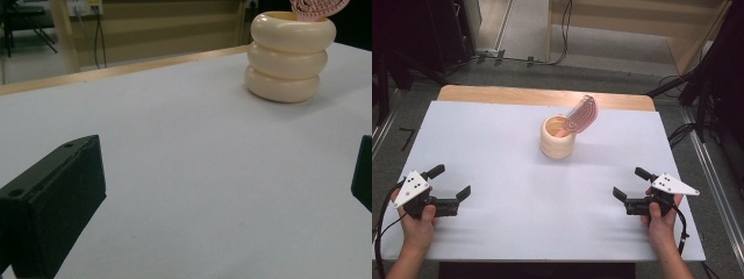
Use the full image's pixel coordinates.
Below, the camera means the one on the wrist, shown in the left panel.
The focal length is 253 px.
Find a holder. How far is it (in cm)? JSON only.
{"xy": [288, 56], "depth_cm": 30.1}
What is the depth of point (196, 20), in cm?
161.3
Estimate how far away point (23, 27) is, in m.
2.648
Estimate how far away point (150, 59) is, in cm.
159.0
